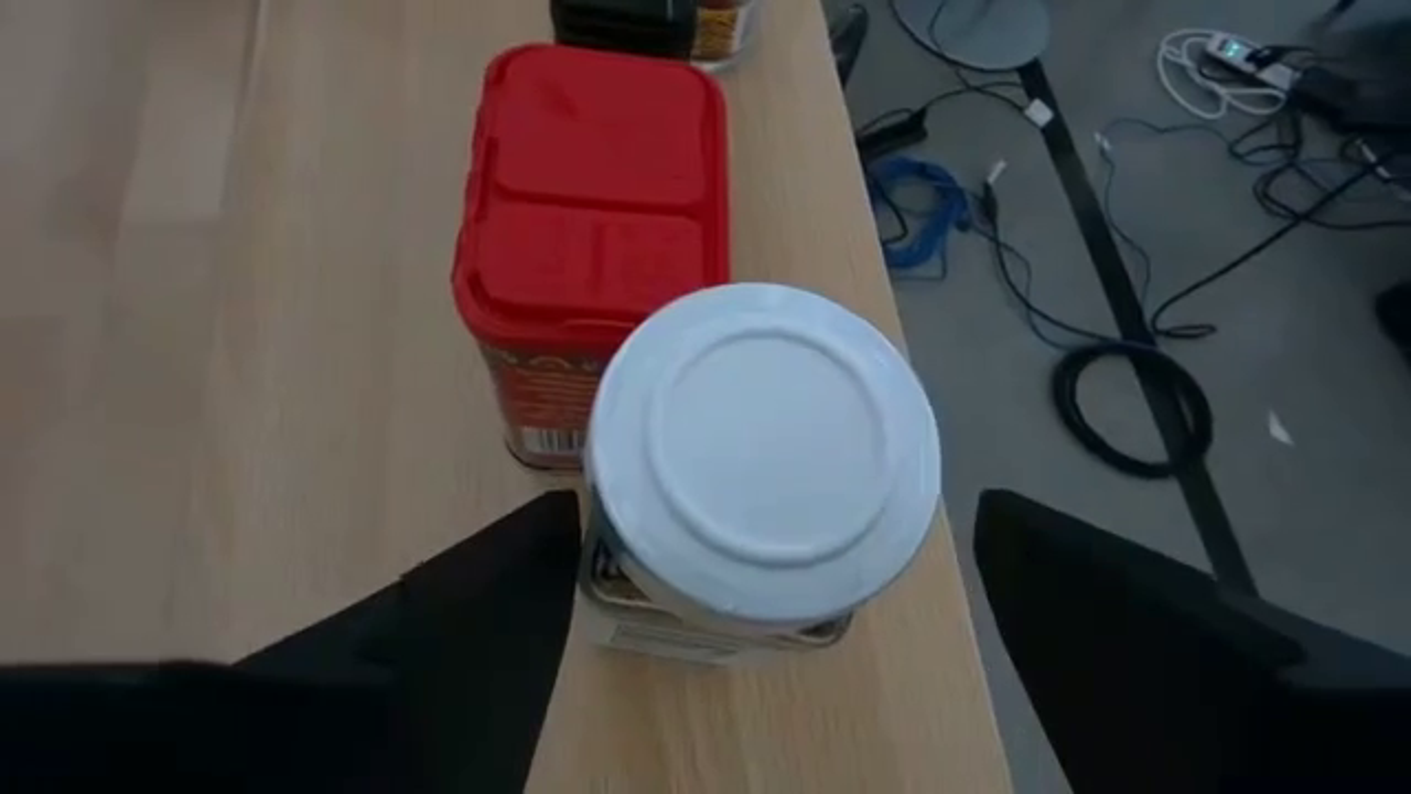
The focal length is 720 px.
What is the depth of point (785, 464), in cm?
8.9
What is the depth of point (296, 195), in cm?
21.2
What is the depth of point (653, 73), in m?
0.144
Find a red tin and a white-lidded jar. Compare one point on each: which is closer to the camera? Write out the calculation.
Red tin: pixel (589, 210), depth: about 12.9 cm
White-lidded jar: pixel (759, 451), depth: about 8.9 cm
Compare the depths: 8.9 < 12.9
Closer to the camera: white-lidded jar
